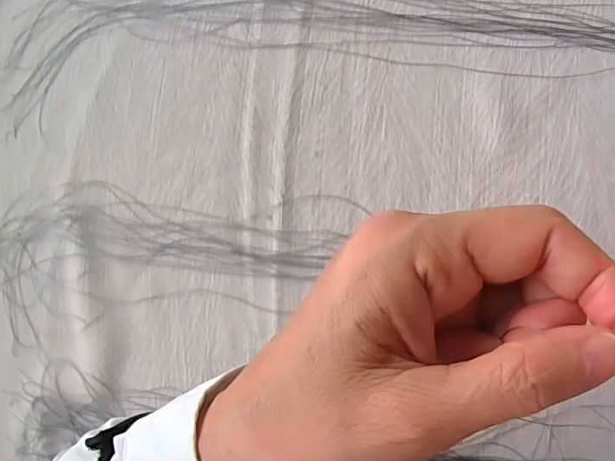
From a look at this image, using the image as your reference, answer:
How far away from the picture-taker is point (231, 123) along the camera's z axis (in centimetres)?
28.7

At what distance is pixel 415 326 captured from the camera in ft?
0.389

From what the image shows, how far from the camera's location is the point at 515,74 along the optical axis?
0.800 feet

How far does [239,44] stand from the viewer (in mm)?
286

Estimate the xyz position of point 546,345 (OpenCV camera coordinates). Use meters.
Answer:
(0.052, 0.026, 0.106)

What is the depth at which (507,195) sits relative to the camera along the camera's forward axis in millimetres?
246

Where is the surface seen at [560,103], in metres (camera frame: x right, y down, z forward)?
(0.123, -0.066, 0.238)

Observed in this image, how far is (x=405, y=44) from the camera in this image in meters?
0.260

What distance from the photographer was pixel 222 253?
28.8 cm

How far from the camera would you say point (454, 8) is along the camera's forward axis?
254mm

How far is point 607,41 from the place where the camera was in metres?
0.230
